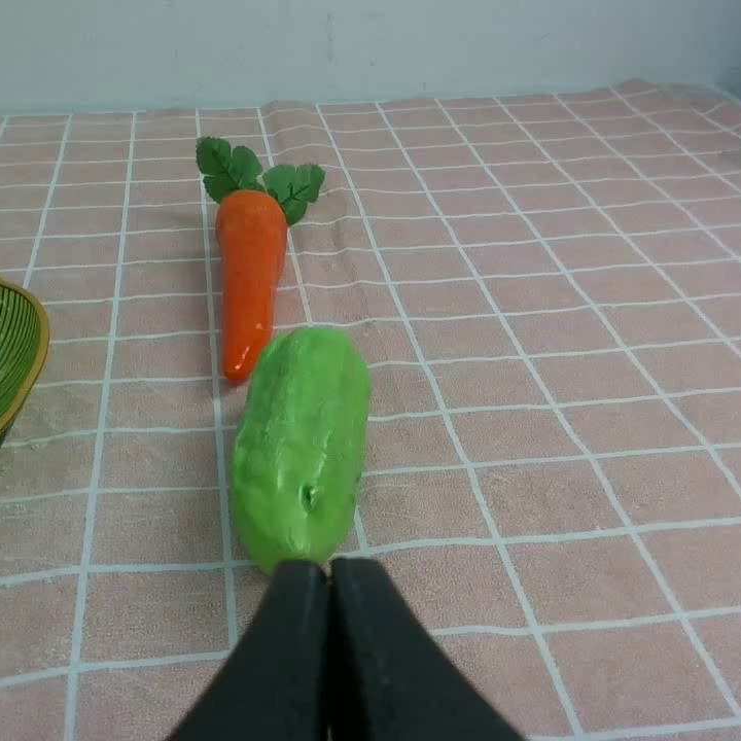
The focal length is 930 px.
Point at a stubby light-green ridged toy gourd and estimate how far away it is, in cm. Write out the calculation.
Pixel: (298, 454)
Endpoints: (236, 442), (363, 458)
Apparent size = sqrt((363 - 236)**2 + (458 - 442)**2) = 128 px
True size ~ 4.6 cm
Depth = focal length * true size / apparent size = 930 * 4.6 / 128 = 33.4 cm
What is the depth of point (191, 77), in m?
0.724
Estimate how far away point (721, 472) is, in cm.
36.6
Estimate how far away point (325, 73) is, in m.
0.738
